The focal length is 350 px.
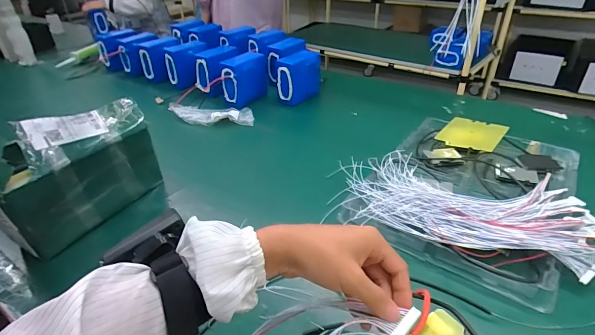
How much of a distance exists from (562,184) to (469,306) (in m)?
0.413

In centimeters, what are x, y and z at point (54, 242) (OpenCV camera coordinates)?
(-41.4, 12.8, 60.2)

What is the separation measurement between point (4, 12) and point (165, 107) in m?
0.754

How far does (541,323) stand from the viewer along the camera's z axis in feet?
1.595

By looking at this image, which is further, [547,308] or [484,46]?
[484,46]

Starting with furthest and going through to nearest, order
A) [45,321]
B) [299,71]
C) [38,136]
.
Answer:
[299,71] → [38,136] → [45,321]

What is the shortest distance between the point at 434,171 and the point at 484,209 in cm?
18.5

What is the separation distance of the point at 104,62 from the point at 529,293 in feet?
4.860

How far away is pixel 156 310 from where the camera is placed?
252 mm

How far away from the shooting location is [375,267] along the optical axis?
0.337 metres

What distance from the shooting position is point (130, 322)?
0.241 meters

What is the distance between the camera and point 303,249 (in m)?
0.291

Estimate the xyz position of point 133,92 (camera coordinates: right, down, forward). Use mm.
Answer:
(-647, -295, 1392)

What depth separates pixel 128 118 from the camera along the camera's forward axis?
689 mm

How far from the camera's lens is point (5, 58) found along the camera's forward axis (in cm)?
145.3

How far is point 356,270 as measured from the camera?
0.295 m

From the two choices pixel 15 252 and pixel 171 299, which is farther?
pixel 15 252

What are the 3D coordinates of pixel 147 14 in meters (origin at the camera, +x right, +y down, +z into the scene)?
(-0.787, -0.803, 1.849)

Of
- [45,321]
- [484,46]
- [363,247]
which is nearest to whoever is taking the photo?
[45,321]

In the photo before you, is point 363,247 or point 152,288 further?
point 363,247

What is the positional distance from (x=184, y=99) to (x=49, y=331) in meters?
0.984

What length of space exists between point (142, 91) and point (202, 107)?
41.8cm

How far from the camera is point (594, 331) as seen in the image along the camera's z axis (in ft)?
1.527
